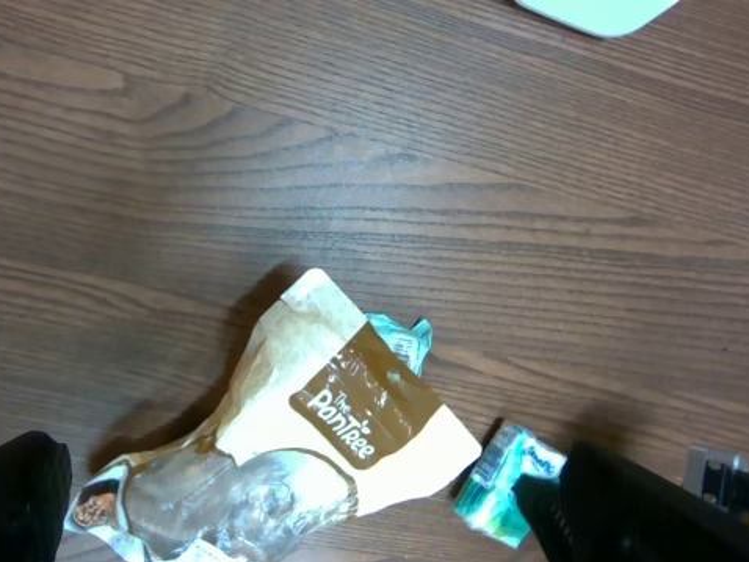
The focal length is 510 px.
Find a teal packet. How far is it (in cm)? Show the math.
Pixel: (517, 456)
Endpoints: (484, 532), (535, 436)
Span in the image = √((535 - 484)² + (532 - 436)²) = 109 px
Actual span ≈ 7.9 cm
Distance = focal length × actual span / span in the image = 510 × 7.9 / 109 = 37.0 cm
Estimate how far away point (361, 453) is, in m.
0.29
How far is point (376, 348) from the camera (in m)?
0.28
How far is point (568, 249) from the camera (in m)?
0.36
